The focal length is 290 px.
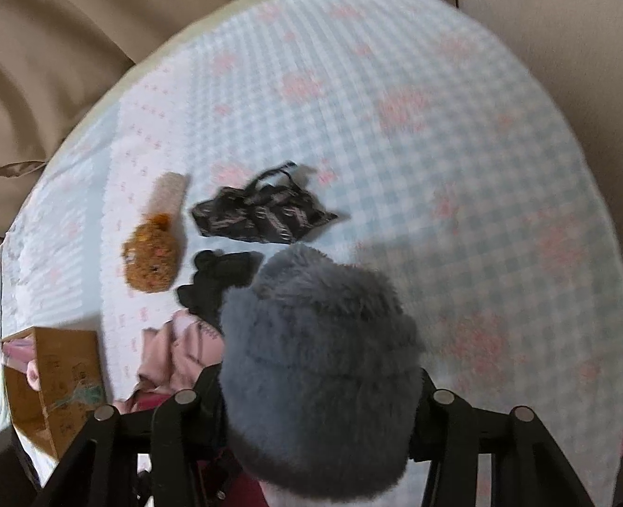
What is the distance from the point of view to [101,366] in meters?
0.283

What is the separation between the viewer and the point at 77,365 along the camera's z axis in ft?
0.823

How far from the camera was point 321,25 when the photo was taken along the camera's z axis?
0.907 feet

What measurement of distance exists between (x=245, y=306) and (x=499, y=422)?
8.7 cm

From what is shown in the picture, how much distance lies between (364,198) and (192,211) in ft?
0.466

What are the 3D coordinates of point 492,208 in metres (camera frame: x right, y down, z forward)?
(0.127, -0.033, 0.171)

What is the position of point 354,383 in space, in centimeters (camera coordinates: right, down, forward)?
(1.1, 3.2, 6.4)

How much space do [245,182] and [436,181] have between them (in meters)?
0.164

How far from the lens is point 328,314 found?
71 millimetres

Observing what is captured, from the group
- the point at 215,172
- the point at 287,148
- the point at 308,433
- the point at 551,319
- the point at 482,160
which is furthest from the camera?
the point at 215,172

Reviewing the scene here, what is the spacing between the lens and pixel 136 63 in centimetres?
50.0

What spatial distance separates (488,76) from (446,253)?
17.8 centimetres

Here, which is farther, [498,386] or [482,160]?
[482,160]

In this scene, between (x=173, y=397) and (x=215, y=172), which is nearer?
(x=173, y=397)

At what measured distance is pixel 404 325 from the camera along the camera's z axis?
0.074 meters

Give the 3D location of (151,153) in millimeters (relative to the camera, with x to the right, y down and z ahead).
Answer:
(-213, -136, 324)

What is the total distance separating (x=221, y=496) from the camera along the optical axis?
10.4 centimetres

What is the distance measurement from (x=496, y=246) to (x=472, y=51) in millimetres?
203

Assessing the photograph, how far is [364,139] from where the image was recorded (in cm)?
21.9

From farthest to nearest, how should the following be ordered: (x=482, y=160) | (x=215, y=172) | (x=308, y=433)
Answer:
1. (x=215, y=172)
2. (x=482, y=160)
3. (x=308, y=433)

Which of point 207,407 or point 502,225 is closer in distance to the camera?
point 207,407

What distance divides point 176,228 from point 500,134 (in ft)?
1.022

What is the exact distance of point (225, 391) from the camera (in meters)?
0.076
